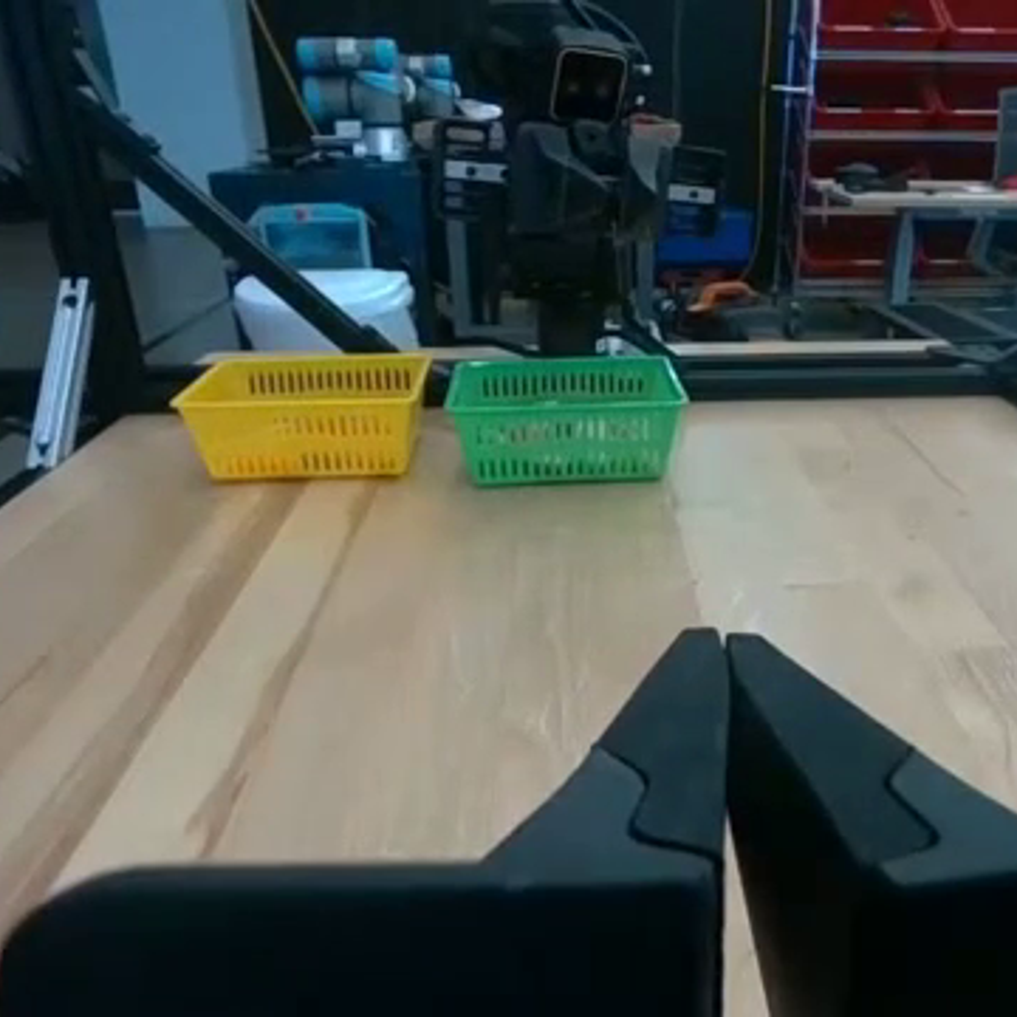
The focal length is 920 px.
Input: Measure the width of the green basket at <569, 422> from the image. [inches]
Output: 5.4 inches
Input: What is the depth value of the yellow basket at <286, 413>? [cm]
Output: 56.7 centimetres
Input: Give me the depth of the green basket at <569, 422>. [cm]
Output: 57.1 centimetres
